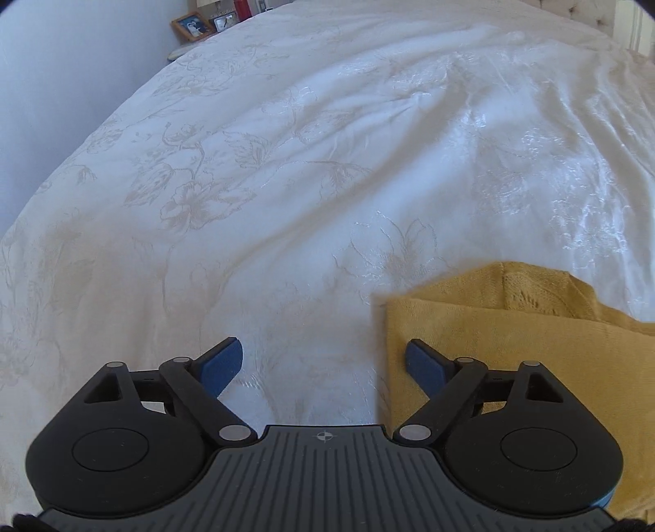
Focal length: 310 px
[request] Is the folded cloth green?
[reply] No, the folded cloth is mustard yellow.
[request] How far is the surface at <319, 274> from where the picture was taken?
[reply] 17.8 cm
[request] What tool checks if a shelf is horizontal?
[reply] A spirit level
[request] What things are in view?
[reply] A bed with a pale floral bedspread, a folded mustard-yellow cloth, a black gripper with blue tips, and small picture frames in the background.
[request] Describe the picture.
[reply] A black gripper with blue-tipped fingers is held over a bed with a shiny, pale floral bedspread, near a folded mustard-yellow cloth.
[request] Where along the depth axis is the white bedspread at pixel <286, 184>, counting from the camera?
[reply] 22.5 cm
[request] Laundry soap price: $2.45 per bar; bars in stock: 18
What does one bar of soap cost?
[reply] $2.45 per bar
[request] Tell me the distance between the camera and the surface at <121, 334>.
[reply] 17.1 cm
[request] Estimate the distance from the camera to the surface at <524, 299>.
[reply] 14.4 cm
